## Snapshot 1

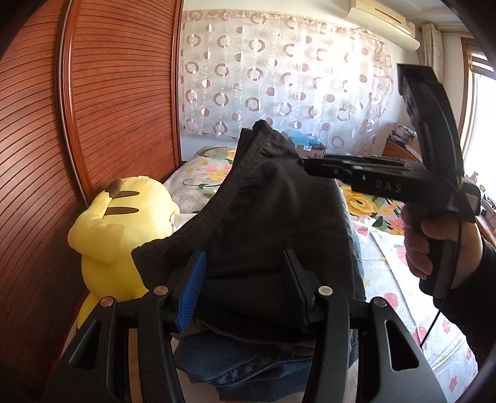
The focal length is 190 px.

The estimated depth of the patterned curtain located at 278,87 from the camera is 1.6m.
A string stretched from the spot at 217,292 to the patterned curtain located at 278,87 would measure 1.9m.
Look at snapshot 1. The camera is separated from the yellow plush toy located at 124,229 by 0.3m.
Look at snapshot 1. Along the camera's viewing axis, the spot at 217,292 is 0.1m out.
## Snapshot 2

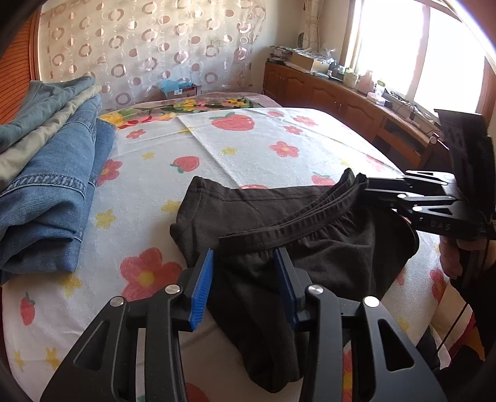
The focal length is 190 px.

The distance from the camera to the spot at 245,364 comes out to 0.1m.
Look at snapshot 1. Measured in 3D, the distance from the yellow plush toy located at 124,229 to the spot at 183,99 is 1.9m.
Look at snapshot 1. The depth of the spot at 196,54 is 1.4m.
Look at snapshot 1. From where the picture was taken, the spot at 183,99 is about 1.7m away.
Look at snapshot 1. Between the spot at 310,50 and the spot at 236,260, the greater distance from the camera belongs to the spot at 310,50.
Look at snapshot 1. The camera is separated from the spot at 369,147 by 1.7m.
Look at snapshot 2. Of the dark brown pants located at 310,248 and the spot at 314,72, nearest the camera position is the dark brown pants located at 310,248.
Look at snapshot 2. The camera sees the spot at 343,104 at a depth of 1.2m.
